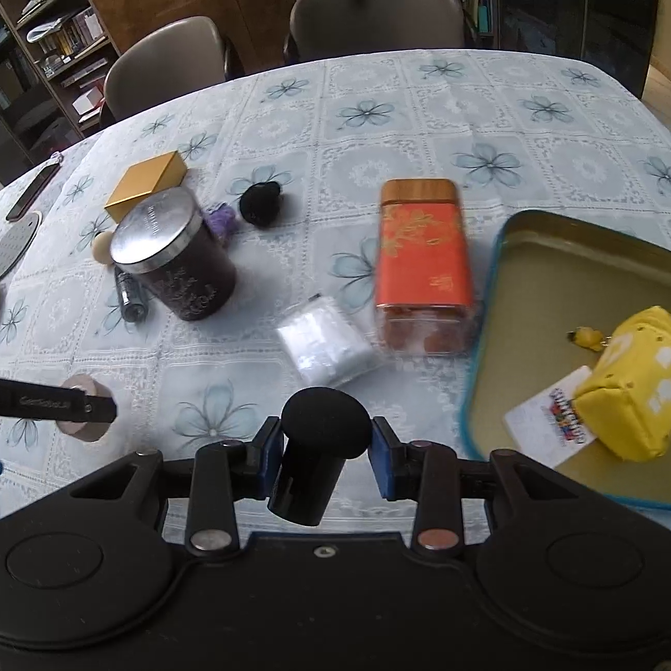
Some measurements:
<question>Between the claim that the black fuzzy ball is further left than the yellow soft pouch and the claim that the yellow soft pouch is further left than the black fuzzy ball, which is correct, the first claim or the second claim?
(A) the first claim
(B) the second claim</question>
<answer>A</answer>
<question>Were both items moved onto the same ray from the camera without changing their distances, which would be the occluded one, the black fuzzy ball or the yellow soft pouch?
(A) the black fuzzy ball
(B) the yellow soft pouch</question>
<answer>A</answer>
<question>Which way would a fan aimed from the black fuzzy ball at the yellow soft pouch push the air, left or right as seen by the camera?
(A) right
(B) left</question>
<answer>A</answer>
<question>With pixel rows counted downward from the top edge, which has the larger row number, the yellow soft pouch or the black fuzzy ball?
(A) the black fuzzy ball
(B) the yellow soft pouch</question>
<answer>B</answer>
